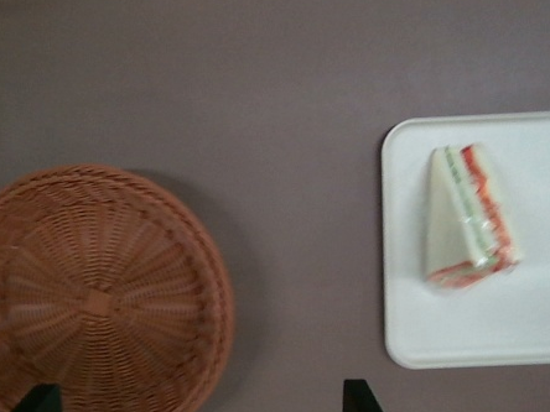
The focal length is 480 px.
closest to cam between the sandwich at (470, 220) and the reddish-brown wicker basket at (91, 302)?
sandwich

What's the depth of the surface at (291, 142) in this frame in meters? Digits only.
0.508

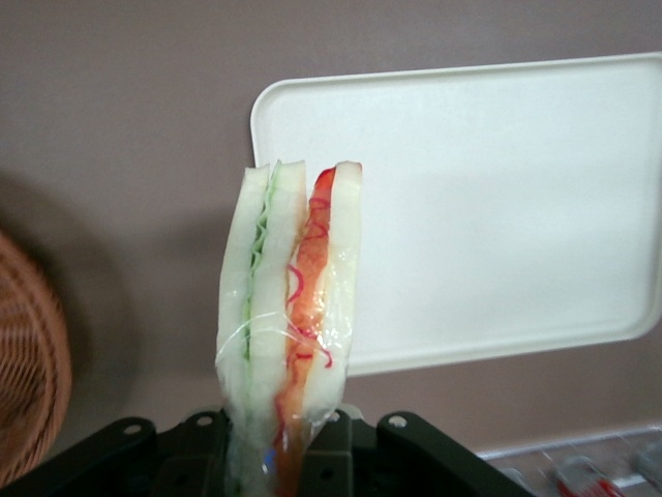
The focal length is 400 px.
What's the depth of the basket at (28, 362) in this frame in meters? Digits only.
0.352

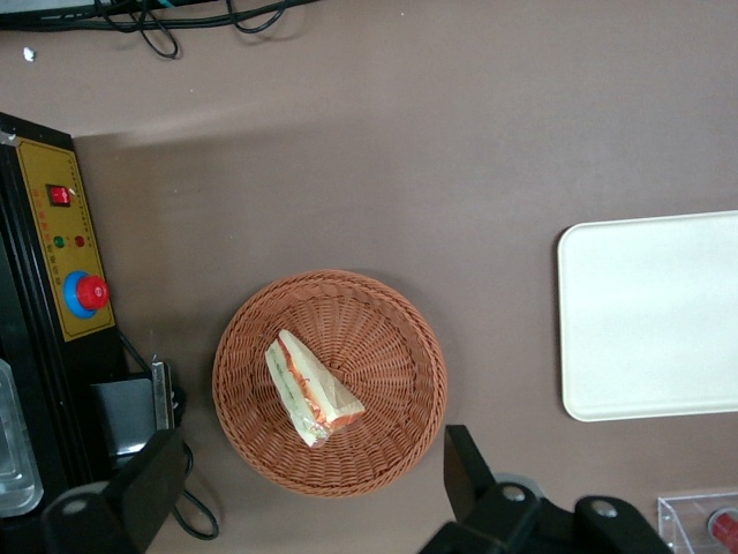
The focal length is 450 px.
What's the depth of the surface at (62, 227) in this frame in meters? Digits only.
0.520

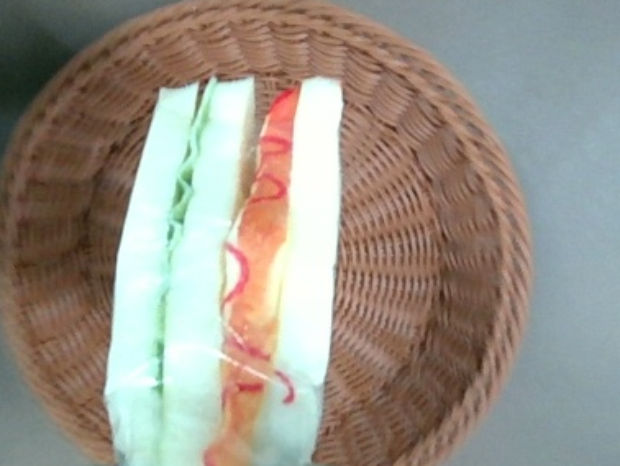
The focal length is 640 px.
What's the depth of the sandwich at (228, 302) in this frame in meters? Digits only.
0.126

